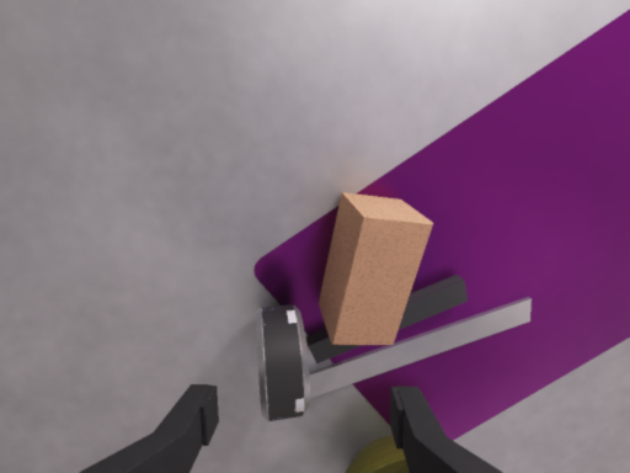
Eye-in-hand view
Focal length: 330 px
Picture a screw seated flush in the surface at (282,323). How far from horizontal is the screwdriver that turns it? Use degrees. About 9 degrees.
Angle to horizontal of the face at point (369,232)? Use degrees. About 0 degrees.
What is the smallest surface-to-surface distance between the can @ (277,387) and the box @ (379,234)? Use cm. About 2.2 centimeters.
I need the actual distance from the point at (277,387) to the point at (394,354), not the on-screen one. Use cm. About 16.2 centimeters.
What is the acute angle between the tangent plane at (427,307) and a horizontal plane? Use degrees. About 0 degrees.
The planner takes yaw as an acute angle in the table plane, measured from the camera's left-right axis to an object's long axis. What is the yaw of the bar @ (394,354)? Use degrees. About 15 degrees.
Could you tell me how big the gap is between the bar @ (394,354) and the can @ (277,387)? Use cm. About 3.6 centimeters.
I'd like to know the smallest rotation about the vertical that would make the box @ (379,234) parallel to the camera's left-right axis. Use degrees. About 80 degrees.
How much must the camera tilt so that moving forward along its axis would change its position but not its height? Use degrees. About 64 degrees.
